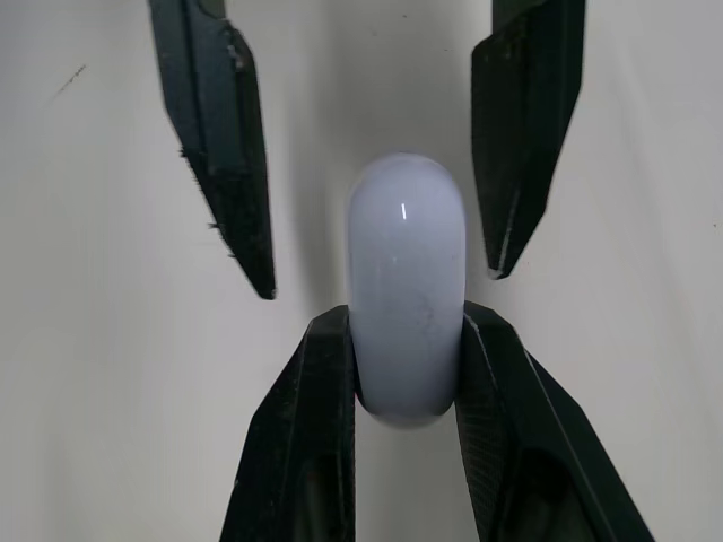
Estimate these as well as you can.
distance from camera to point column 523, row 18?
about 7.6 centimetres

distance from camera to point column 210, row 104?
about 7.3 centimetres

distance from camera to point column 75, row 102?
about 18.1 centimetres

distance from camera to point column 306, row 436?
about 6.1 centimetres

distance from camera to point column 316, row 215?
about 18.0 centimetres

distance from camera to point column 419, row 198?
about 7.2 centimetres

